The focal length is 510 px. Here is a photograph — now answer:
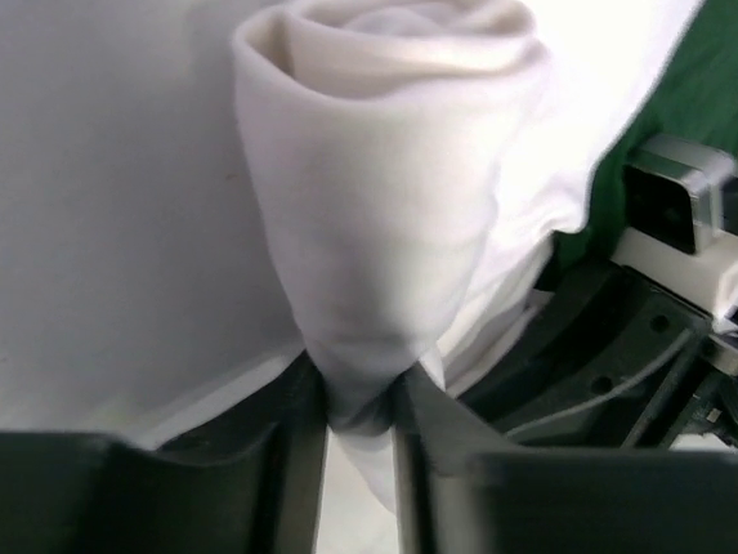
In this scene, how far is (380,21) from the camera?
0.297ft

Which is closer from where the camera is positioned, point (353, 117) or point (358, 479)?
point (353, 117)

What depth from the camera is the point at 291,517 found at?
3.68 inches

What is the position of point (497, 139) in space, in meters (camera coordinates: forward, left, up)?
(0.101, -0.026, 0.027)

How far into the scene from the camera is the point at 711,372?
19.9 centimetres

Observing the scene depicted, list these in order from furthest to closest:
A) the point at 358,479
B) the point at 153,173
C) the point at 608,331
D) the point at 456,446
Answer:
the point at 358,479, the point at 608,331, the point at 153,173, the point at 456,446

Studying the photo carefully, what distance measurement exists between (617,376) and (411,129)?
0.140 meters

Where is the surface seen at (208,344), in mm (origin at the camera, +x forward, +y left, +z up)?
(130, 41, -17)

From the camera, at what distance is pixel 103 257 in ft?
0.327

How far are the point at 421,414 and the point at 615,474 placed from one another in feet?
0.195

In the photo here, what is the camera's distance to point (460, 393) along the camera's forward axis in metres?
0.227

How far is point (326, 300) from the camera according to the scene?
11.1 cm

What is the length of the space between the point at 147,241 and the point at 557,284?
0.194m

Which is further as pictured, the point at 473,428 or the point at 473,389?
the point at 473,389

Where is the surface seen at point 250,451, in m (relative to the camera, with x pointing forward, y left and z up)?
(0.068, 0.016, -0.024)

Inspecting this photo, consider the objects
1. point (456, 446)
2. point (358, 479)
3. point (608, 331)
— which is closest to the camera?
point (456, 446)

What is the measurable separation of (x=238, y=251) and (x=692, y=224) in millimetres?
178

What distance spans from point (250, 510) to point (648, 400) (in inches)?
7.04

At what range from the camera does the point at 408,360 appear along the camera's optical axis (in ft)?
0.399

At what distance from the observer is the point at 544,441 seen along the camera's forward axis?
0.191 metres

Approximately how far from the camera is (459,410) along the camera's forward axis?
92 millimetres

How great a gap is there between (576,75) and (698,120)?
0.143m

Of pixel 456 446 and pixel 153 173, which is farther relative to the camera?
pixel 153 173
